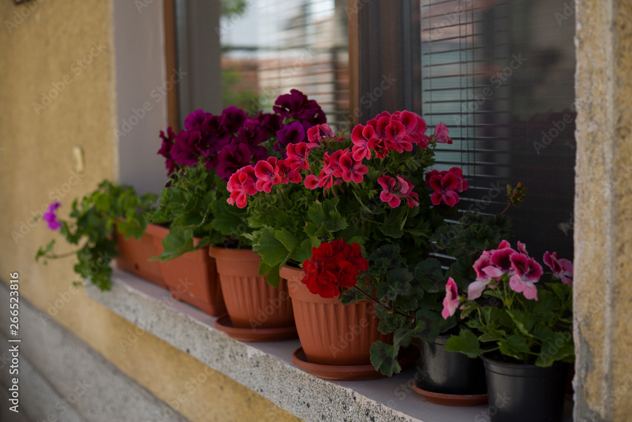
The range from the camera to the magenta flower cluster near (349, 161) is 107.1 centimeters.
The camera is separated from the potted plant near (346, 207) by 114.0 centimeters.
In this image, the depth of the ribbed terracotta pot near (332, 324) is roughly 113.7 centimeters.
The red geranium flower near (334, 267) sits 101.7 centimeters from the camera.
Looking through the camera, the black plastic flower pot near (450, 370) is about 106.6 centimeters away.
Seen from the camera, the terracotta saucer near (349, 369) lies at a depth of 114.6 centimeters.
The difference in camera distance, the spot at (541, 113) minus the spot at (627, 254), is 26.0 centimeters.
